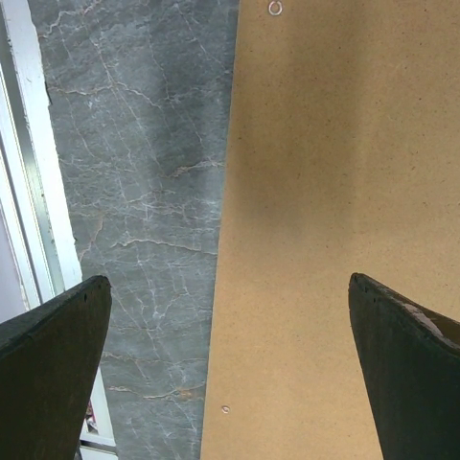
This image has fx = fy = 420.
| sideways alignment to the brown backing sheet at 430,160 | Right 76 millimetres |
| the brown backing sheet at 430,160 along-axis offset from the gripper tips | 38 millimetres |
